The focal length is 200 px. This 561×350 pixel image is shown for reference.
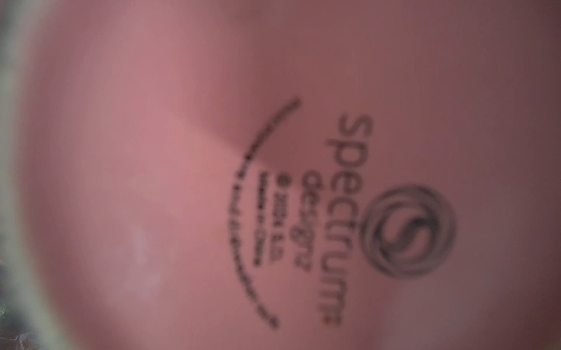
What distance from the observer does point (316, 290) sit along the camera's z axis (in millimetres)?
54

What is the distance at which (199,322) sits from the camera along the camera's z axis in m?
0.08

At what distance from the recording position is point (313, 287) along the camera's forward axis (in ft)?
0.18

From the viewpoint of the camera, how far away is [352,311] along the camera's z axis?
51mm

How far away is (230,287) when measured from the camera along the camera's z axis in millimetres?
65

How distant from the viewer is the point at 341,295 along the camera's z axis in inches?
2.12

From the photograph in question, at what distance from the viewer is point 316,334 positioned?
0.199 feet

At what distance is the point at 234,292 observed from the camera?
63mm
